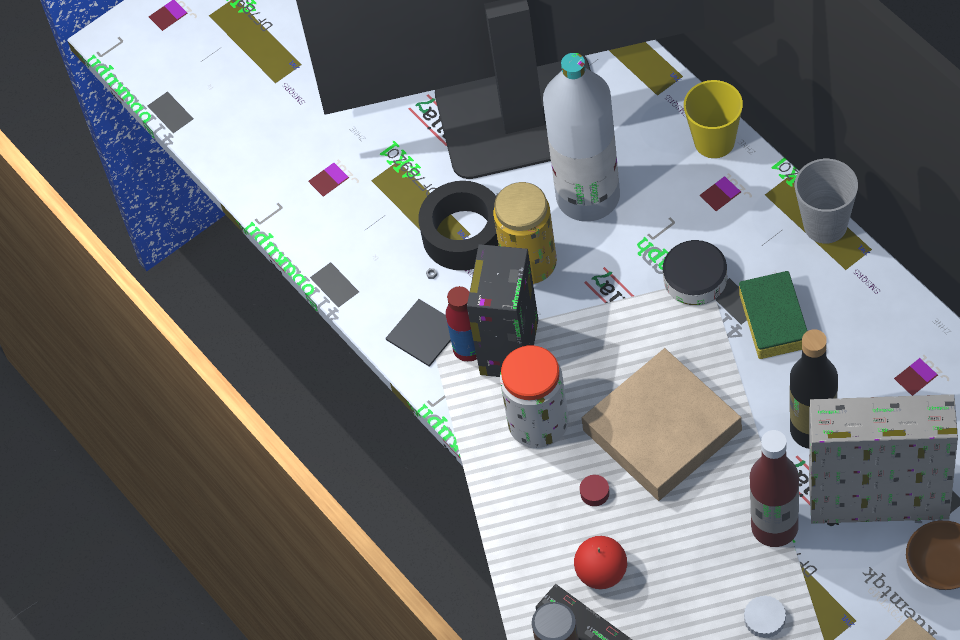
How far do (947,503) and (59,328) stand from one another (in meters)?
1.237

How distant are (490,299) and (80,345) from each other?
613mm

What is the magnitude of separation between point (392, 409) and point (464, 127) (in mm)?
676

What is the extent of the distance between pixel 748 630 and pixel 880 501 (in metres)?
0.230

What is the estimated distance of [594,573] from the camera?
358.5 cm

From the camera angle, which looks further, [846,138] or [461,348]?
[846,138]

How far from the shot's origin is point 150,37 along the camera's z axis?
162.66 inches

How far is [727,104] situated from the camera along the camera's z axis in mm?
3918

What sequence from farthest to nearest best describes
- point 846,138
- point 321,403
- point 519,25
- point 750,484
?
point 321,403
point 846,138
point 519,25
point 750,484

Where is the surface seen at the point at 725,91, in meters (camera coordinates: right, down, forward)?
(0.332, -0.309, 3.901)

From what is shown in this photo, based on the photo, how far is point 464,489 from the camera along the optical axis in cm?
443.5

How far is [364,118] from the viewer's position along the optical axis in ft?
13.209

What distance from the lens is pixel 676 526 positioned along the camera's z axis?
3.665 m

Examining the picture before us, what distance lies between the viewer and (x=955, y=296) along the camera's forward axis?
4.125 metres

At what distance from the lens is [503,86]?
3.881 meters

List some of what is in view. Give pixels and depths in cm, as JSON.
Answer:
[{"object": "jar", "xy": [534, 396], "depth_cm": 362.1}]

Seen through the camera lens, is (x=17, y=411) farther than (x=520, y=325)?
Yes

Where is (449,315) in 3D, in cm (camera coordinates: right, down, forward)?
(-3.9, -0.6, 373.1)
